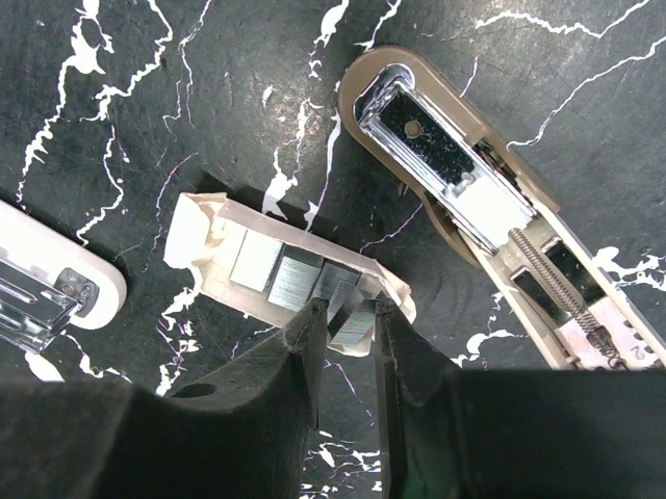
(1) Distance, please: fingertips to the stapler @ 17,280. I need it in centimeters. Round it. Write numbers in words.
Solution: Eleven centimetres
